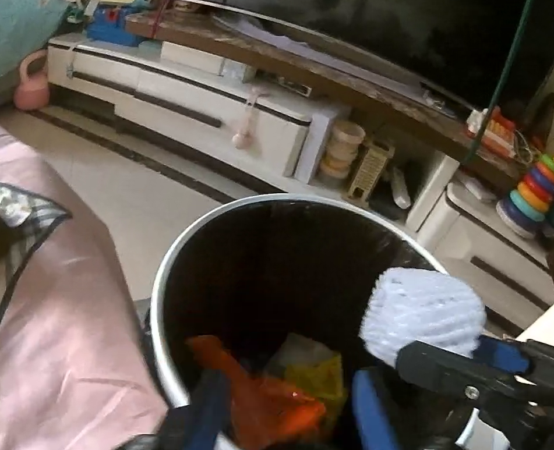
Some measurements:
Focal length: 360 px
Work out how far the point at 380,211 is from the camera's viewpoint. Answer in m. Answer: 1.04
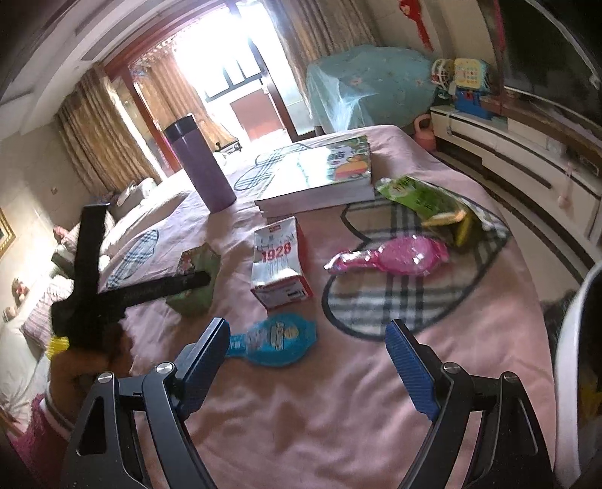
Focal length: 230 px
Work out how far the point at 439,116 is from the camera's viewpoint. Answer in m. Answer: 1.04
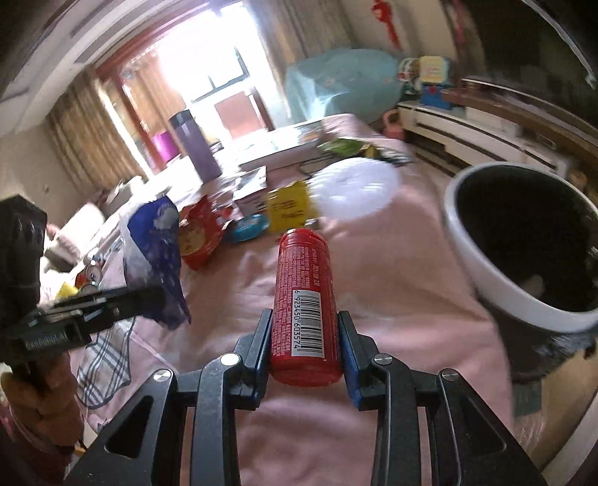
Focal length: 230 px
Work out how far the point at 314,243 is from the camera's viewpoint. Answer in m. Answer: 0.13
